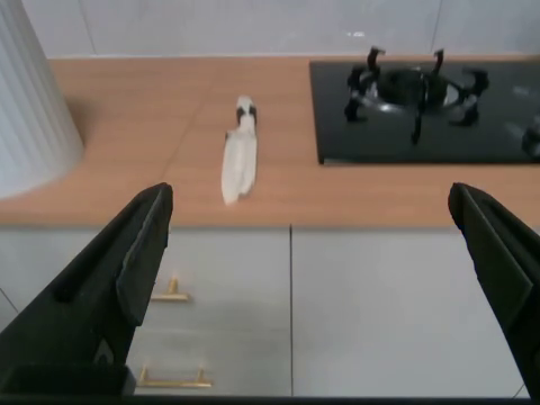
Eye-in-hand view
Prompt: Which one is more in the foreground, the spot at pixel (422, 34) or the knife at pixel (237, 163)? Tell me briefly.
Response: The knife at pixel (237, 163).

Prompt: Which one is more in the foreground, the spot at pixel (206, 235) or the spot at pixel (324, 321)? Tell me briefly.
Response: The spot at pixel (206, 235).

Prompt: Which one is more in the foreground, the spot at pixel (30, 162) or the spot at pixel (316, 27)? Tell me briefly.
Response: The spot at pixel (30, 162).

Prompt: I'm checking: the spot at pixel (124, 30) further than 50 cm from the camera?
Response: Yes

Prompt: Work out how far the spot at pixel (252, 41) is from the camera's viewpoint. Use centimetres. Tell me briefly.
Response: Around 82.4 cm.

